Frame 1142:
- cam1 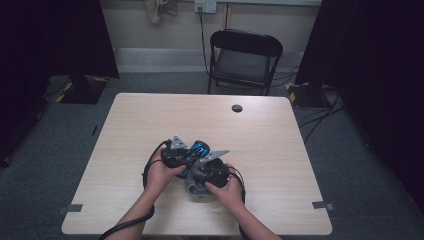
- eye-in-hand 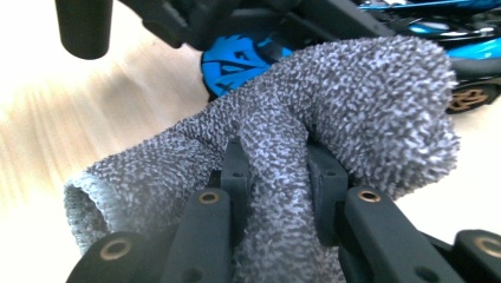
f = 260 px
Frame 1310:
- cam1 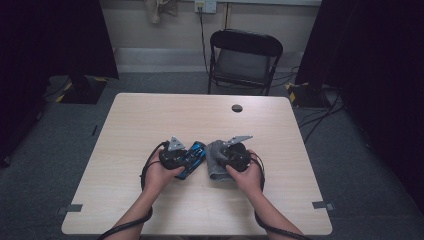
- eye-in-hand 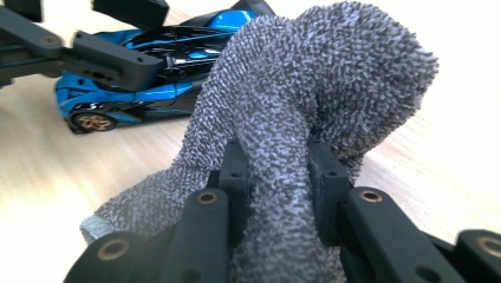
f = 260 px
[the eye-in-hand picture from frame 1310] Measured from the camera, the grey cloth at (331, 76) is 7.6 cm away.
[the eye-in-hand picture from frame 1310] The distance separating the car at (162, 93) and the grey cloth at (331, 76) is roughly 10.4 cm.
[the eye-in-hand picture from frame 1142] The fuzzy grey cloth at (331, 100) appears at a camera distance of 7.4 cm.
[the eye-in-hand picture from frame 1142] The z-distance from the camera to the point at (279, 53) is 11.8 cm.
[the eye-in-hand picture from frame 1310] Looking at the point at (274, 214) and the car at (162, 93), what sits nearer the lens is the point at (274, 214).
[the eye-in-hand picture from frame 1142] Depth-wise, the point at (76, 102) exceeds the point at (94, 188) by 9.8 cm.
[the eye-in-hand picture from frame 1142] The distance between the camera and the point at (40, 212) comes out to 13.6 cm.
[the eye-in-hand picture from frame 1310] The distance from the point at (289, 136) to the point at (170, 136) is 10.8 cm.
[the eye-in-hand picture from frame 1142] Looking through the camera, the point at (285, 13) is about 7.7 cm away.
